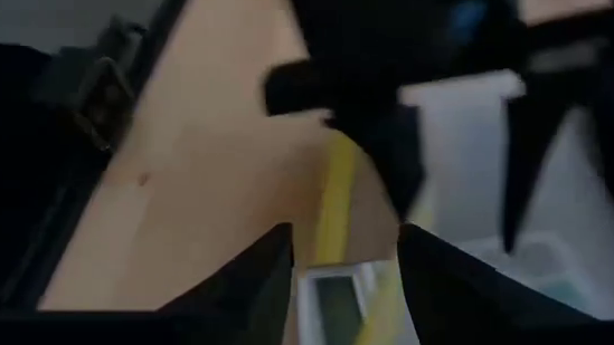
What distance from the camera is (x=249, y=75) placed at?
0.284 metres

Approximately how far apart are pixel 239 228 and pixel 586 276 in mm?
225

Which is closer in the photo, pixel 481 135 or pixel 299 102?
pixel 299 102

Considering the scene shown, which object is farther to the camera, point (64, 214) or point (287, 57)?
point (287, 57)

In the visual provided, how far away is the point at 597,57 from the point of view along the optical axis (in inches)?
5.06

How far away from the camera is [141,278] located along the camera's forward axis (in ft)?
0.671

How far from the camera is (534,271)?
0.230 metres

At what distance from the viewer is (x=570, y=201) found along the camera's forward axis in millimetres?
257

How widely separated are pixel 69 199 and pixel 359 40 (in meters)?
0.195

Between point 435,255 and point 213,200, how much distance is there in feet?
0.571

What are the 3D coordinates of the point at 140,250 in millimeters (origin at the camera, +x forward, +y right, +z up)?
(212, -97, -46)

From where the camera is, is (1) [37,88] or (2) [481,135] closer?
(1) [37,88]

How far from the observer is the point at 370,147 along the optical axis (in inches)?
7.12

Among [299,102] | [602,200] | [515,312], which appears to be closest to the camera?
[515,312]

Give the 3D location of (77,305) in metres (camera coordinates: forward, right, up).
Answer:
(0.193, -0.123, -0.071)

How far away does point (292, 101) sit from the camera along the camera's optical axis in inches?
7.39

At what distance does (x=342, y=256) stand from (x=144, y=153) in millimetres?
145

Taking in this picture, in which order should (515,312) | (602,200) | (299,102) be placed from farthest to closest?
(602,200)
(299,102)
(515,312)

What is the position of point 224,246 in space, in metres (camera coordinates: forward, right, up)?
(0.219, -0.050, -0.045)

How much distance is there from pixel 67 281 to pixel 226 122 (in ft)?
0.449

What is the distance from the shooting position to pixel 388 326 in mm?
193

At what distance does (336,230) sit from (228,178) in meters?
0.078

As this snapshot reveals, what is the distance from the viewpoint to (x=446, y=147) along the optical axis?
0.273 metres
